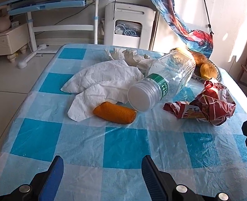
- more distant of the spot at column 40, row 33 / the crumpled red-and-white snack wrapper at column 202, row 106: the spot at column 40, row 33
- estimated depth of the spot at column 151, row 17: 98.7 centimetres
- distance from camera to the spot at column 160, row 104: 23.6 centimetres
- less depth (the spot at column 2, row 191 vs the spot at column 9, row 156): the spot at column 2, row 191
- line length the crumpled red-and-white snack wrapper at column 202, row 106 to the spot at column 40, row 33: 154.2 centimetres
